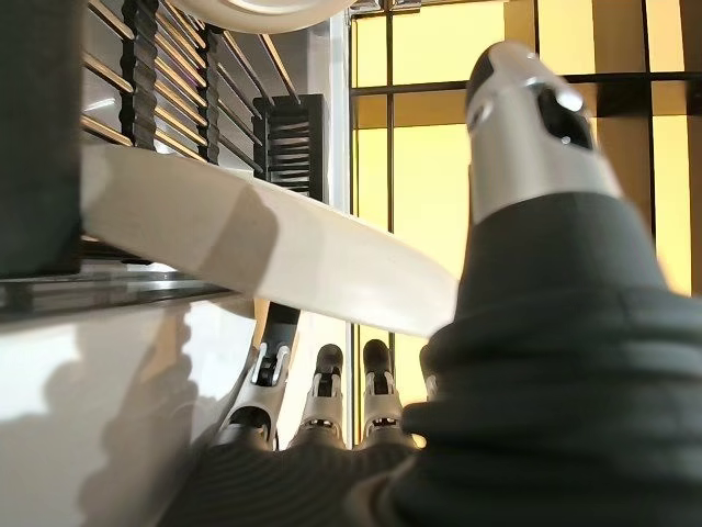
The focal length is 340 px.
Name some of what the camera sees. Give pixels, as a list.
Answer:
- plate (263,247)

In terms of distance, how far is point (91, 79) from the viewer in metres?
0.188

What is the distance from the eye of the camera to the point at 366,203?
0.577 metres

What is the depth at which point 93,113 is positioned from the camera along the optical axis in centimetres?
19.0

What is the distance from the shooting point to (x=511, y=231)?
0.057 metres

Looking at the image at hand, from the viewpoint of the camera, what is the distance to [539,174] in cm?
5.9
